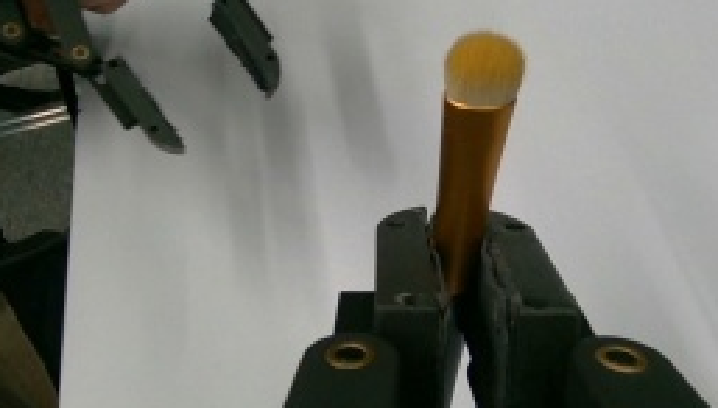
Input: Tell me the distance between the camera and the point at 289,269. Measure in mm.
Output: 288
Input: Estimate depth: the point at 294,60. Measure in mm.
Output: 356
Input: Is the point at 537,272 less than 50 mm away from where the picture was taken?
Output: no
